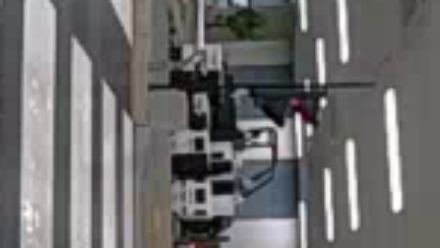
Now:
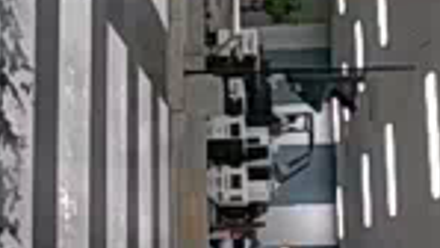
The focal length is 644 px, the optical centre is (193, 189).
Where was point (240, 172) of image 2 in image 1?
[204, 186]
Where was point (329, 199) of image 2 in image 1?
[292, 213]
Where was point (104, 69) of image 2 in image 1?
[69, 81]
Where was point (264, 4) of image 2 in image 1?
[228, 20]
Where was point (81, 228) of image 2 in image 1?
[44, 241]
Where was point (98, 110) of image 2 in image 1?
[62, 123]
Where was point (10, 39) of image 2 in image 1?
out of view
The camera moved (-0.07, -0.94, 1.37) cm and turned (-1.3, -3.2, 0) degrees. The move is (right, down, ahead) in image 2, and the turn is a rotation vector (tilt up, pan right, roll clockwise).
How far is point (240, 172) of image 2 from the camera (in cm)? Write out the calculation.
In image 1: (204, 186)
Lens distortion: small
Corrected for the turn = (204, 186) rotated by (1.3, 3.2, 0) degrees = (240, 171)
Parallax in y = 171 - 172 = -1 px, too small to triangulate
Depth by eye ≈ 947.5 cm
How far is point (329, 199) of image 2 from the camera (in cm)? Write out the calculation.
In image 1: (292, 213)
Lens distortion: small
Corrected for the turn = (292, 213) rotated by (1.3, 3.2, 0) degrees = (329, 199)
Parallax in x = 329 - 329 = 0 px, too small to triangulate
Depth by eye ≈ 1430.8 cm
